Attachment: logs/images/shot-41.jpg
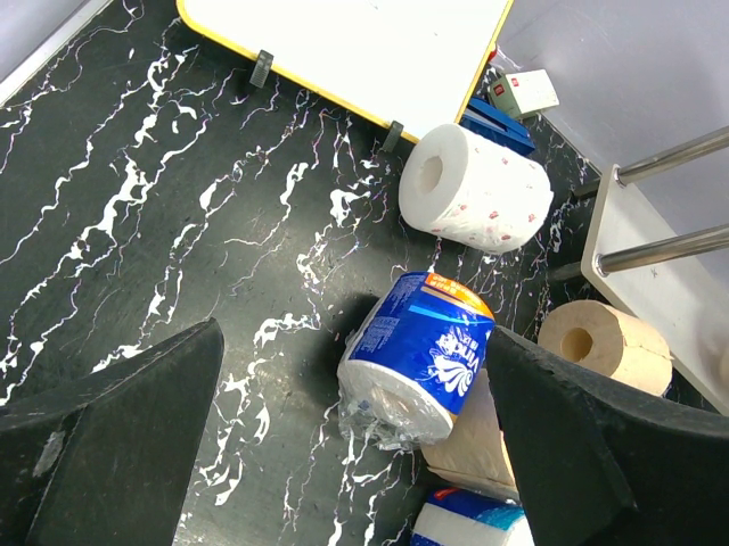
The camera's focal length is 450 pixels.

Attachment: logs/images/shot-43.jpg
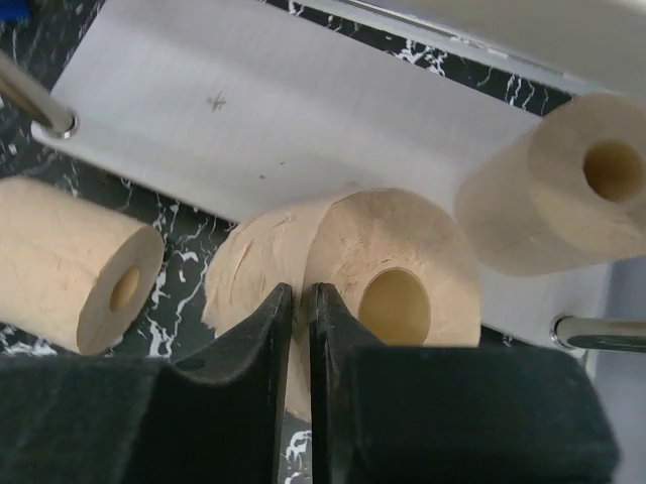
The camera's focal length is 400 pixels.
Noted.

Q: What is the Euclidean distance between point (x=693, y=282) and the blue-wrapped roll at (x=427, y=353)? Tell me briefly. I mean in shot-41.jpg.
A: About 0.578 m, straight-line.
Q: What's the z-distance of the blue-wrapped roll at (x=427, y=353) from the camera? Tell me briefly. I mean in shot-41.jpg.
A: Close to 0.338 m.
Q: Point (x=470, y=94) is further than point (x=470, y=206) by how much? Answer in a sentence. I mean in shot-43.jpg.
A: Point (x=470, y=94) sits 0.048 m further back.
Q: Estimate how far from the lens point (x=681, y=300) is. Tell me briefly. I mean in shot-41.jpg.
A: 0.645 m.
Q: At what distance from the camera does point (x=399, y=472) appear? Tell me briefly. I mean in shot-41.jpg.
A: Estimated at 0.416 m.
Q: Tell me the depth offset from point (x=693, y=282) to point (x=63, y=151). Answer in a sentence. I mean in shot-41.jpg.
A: I'd say -0.353 m.
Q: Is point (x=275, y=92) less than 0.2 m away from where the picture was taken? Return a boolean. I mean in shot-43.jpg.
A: false
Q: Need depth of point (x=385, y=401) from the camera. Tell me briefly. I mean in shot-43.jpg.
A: 0.031 m from the camera.
